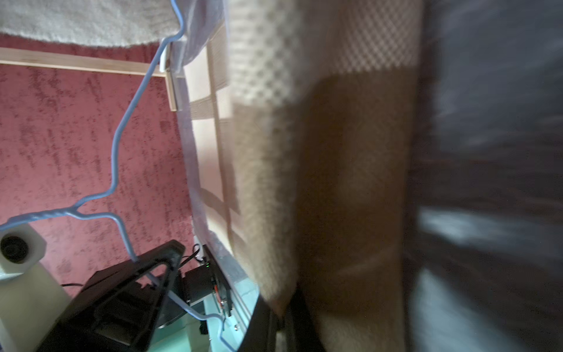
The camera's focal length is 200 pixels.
camera distance: the surface at (210, 90) less than the surface at (82, 294)?
Answer: no
If you measured from the camera, how much farther would the surface at (193, 129) be than the surface at (197, 59), in cm? Digits only.
Answer: 8.1
Which one's nearer, the surface at (262, 288) or the surface at (122, 88)?
Answer: surface at (262, 288)
How far into the scene is the surface at (223, 153), counting from the camera, in cm? Digits only.
Answer: 26.2
Measure how far the surface at (262, 288) and the surface at (223, 153) are from each other. In cm, please. Digits only.
Answer: 20.8
What is the direct line distance between the surface at (193, 129) and the surface at (82, 294), in cm? Digits only.
Answer: 27.5
